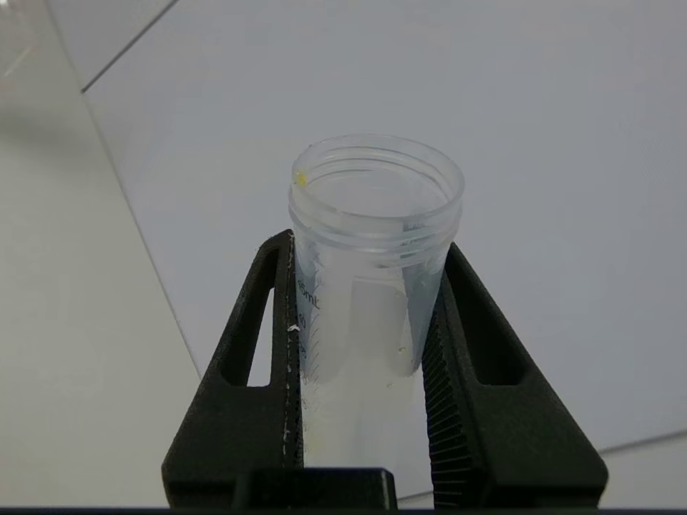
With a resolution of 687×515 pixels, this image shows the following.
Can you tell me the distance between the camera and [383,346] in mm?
101

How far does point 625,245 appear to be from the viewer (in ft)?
0.819

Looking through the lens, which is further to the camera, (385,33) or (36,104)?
(36,104)

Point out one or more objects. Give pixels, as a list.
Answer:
- emptied clear plastic test tube (372, 235)

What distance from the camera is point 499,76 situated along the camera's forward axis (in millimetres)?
267

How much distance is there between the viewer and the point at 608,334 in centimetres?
25.6

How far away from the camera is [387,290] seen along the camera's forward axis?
0.309 ft

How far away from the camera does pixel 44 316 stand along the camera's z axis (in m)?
0.281

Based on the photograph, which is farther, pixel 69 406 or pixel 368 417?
pixel 69 406

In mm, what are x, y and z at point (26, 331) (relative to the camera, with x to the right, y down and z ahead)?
(-191, 45, 267)

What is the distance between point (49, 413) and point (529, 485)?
281 mm

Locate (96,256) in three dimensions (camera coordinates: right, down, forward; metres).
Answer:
(-0.185, -0.001, 0.336)

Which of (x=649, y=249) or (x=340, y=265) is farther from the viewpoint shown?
(x=649, y=249)

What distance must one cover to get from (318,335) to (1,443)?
0.229 metres

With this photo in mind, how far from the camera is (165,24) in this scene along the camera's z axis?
13.99 inches

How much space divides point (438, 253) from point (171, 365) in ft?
1.008

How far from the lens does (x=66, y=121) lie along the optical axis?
370 mm

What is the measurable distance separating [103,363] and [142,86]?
0.725ft
